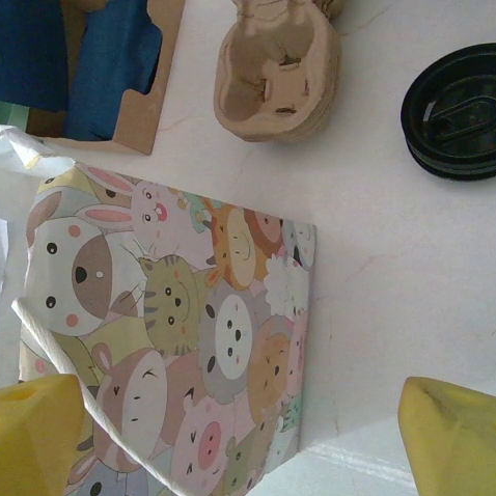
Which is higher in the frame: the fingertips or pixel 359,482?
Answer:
the fingertips
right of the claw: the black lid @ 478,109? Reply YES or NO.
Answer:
YES
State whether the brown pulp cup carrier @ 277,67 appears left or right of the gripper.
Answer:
right
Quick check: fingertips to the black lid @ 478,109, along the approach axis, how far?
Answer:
22.9 centimeters
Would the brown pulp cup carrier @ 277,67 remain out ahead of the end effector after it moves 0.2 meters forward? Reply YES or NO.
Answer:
YES
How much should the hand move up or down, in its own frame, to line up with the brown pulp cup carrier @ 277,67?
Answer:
up by 5.3 centimeters
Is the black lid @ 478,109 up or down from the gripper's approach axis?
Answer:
up
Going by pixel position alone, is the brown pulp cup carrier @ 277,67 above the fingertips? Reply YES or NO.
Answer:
YES
